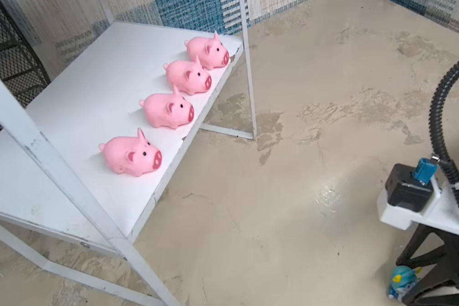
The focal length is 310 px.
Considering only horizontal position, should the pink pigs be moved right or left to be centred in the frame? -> Right.
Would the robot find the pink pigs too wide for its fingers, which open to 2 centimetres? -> Yes.
